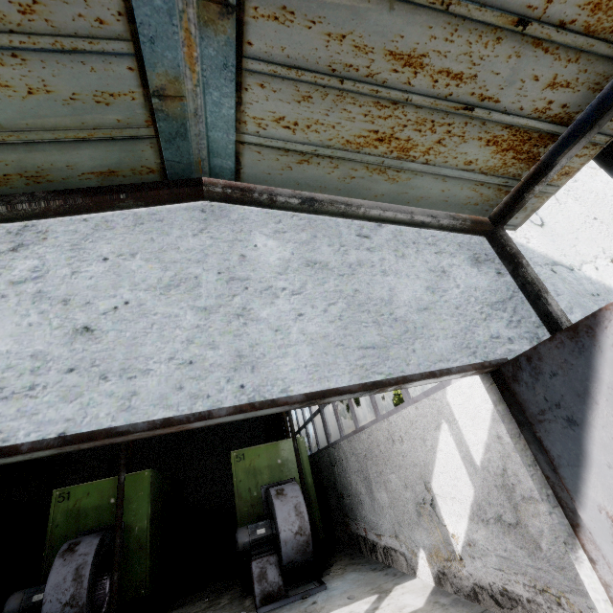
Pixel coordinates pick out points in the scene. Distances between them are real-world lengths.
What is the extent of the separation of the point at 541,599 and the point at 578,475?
368 centimetres

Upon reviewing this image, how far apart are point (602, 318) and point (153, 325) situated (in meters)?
1.40

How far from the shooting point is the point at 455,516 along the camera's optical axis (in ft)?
14.3

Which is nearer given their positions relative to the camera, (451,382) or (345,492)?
(451,382)

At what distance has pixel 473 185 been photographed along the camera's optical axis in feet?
4.84

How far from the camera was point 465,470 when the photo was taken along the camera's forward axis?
411 cm

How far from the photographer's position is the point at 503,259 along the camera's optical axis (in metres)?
1.57

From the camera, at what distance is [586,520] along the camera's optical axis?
1.03 meters

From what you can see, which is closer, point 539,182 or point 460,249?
point 539,182

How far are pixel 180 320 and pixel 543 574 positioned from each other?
4.49 meters

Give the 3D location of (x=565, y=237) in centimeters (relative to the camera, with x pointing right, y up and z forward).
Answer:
(163, 44, 192)

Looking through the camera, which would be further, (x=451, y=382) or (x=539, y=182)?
(x=451, y=382)

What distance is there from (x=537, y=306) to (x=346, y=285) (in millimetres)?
902

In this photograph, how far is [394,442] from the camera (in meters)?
5.80

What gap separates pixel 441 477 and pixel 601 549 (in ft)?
13.6

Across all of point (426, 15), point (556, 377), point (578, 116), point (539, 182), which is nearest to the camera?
point (426, 15)

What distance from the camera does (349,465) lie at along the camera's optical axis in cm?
812

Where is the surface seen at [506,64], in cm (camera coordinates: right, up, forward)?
(69, 83, 105)

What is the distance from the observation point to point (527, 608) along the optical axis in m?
3.39

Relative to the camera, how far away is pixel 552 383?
106cm

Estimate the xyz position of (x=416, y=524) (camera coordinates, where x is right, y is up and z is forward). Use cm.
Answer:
(191, -380, 534)

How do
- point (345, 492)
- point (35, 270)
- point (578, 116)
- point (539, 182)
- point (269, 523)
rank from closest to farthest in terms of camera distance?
1. point (35, 270)
2. point (578, 116)
3. point (539, 182)
4. point (269, 523)
5. point (345, 492)

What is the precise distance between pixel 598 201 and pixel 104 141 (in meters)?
3.10
